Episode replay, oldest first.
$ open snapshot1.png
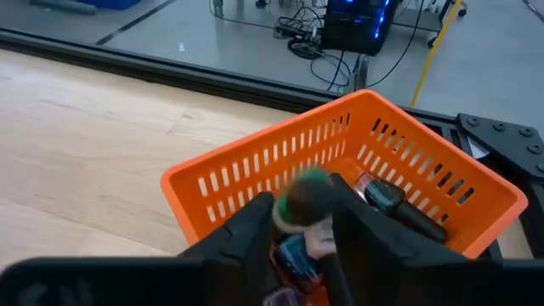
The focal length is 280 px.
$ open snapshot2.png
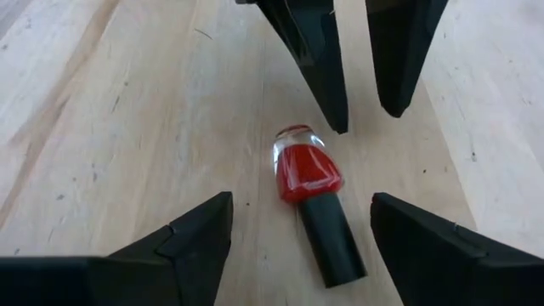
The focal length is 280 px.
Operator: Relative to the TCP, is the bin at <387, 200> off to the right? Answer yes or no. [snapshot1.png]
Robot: yes
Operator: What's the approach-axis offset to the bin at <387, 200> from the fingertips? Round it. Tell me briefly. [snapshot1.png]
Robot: Roughly 6 centimeters.
